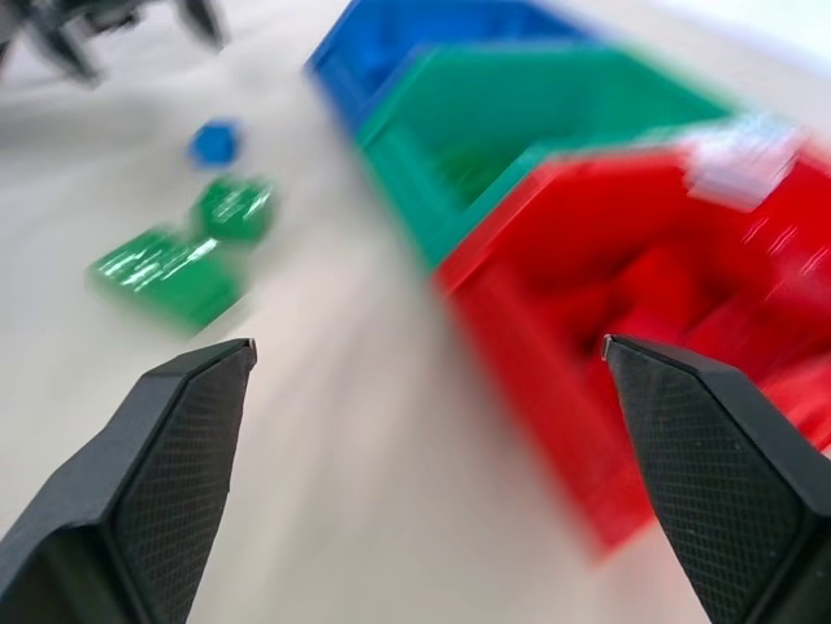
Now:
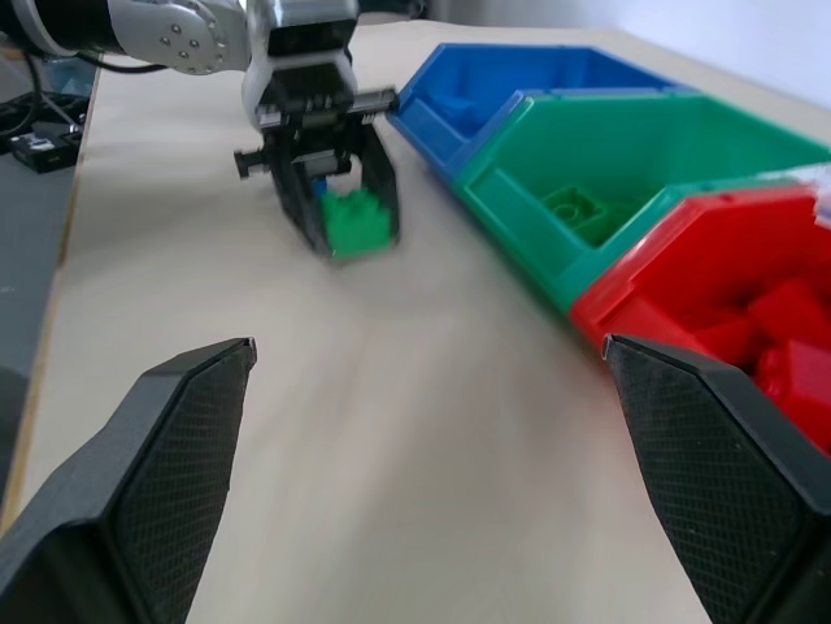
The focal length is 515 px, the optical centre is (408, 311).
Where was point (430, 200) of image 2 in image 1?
[339, 161]
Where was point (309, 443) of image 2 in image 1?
hidden
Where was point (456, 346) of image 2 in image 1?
[328, 311]
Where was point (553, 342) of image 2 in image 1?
[426, 308]
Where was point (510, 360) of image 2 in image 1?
[379, 326]
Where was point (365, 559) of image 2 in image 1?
hidden
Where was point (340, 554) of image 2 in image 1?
hidden
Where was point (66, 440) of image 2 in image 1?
out of view
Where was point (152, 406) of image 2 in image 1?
on the gripper
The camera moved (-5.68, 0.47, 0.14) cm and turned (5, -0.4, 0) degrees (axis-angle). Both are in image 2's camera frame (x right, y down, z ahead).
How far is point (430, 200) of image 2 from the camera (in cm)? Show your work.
Match in image 1: (339, 161)
Lens distortion: small
With the camera's turn undone = (339, 161) rotated by (-5, 0.4, 0) degrees = (344, 209)
Disparity in x = 344 - 430 = -86 px
Pixels from centre = 344 - 408 = -64 px
Depth = (focal length × move right - pixels from centre × move ahead) / disparity = (515 × (-5.68) - (-64) × 0.14) / (-86) = (-2925.2 - (-8.96)) / (-86) = -2916.24 / (-86) = 33.9 cm
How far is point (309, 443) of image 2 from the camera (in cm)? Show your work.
Match in image 1: hidden, so can't triangulate
Depth ≈ 19.1 cm
